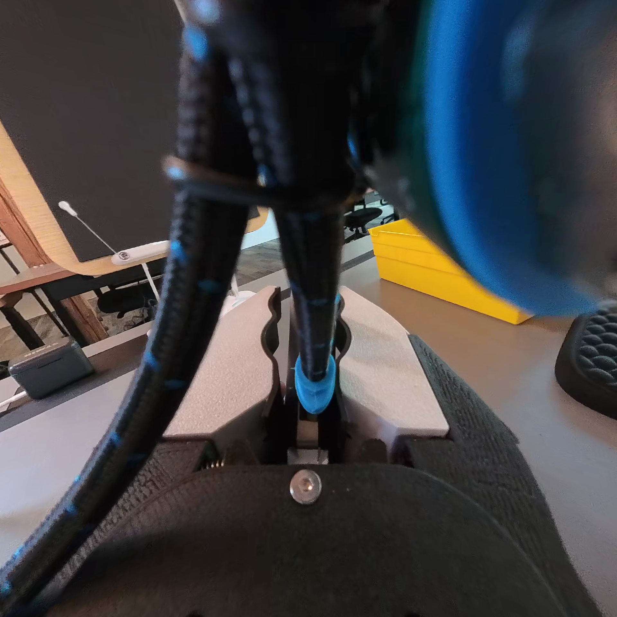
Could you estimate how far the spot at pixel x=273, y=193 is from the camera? 0.038 metres
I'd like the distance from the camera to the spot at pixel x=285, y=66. 0.031 metres
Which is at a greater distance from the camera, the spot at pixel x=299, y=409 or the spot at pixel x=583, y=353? the spot at pixel x=583, y=353
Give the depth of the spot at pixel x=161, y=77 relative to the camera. 0.408 metres
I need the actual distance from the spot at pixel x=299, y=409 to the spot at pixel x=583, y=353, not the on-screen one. 0.289 metres
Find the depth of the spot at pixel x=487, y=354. 0.285 metres
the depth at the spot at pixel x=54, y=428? 0.311 metres
